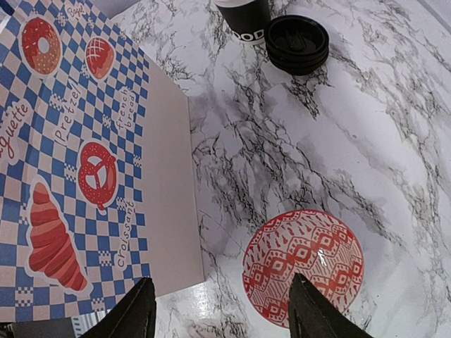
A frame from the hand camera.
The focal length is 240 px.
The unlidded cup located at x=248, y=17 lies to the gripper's right.
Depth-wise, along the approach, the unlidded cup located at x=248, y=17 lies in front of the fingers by 0.299 metres.
